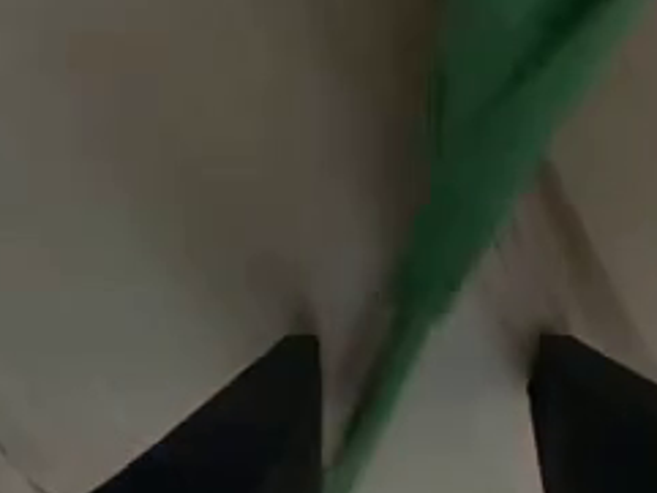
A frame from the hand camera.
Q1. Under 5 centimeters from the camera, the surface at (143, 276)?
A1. nope

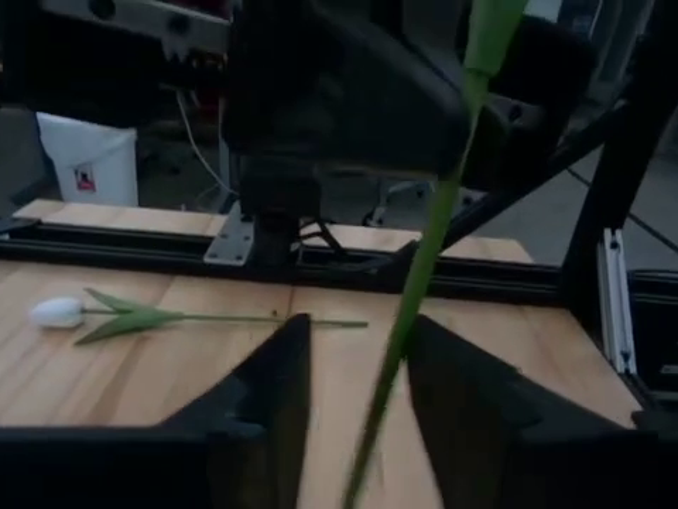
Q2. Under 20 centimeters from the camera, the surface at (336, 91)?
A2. yep

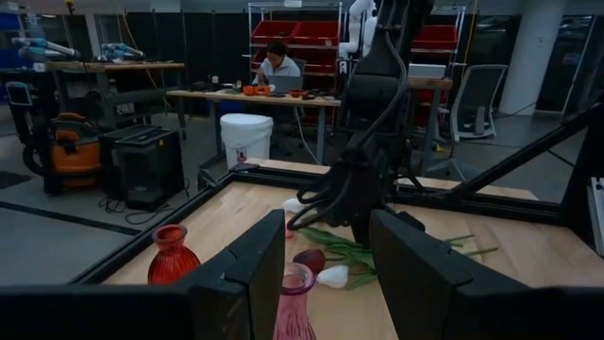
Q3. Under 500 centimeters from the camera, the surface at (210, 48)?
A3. yep

